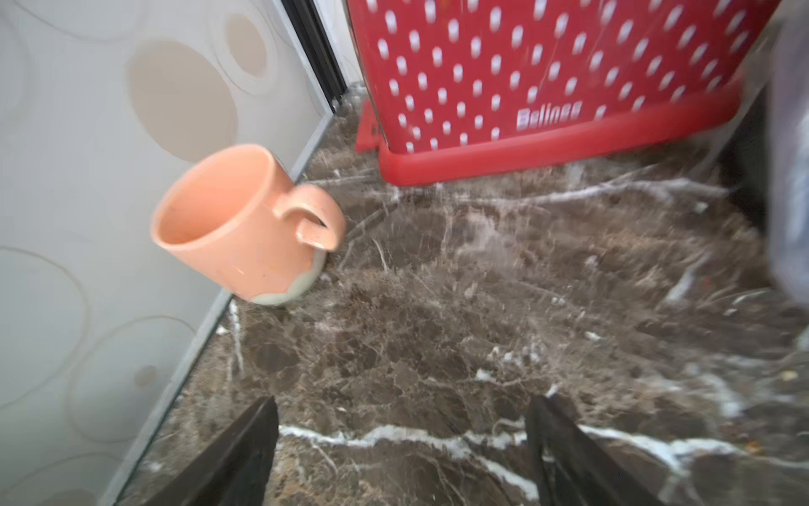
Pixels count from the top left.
Prompt: In camera terms, does the TCP go up or down to point at the peach mug at [271, 218]? Reply in plain English.
Response: The answer is up.

Prompt: Looking at this frame, should the TCP go left to align with the peach mug at [271, 218]?
Response: yes

Prompt: Approach-axis distance from fingertips to the peach mug at [271, 218], please. A rough figure will do. Reply in plain English.
Response: 11 centimetres or so.

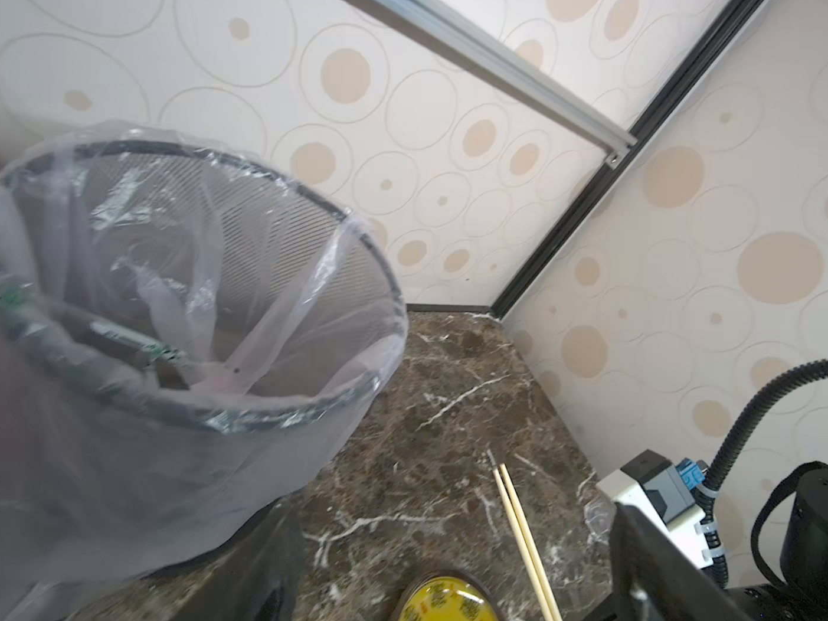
Prompt: Looking at this frame, should the TCP go left to align with the translucent bag at [162, 326]?
Response: yes

Prompt: Approach-axis distance from fingertips to the translucent bag at [162, 326], please. A rough figure will do. Reply in plain English.
Response: 23 centimetres or so.

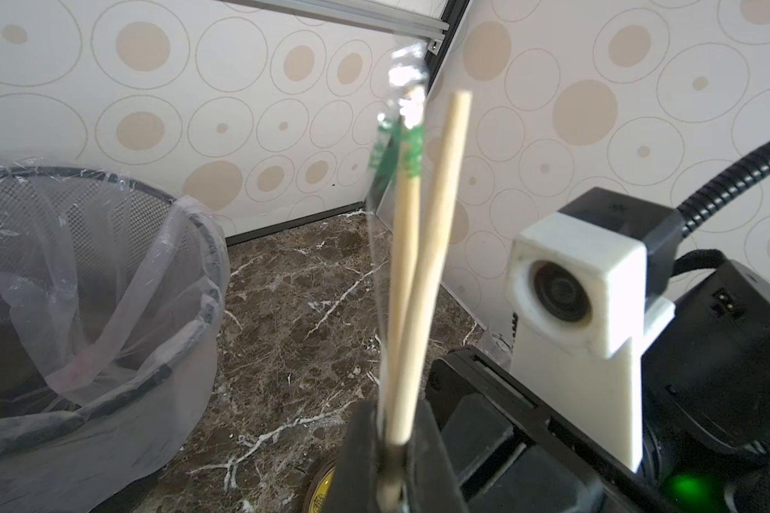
Prompt: Looking at this frame, should the TCP go left to align with the translucent bag at [46, 278]?
Response: yes

Prompt: Approach-axis distance from fingertips to the translucent bag at [46, 278], please. A rough figure will do. Reply in plain English.
Response: 23 centimetres or so.

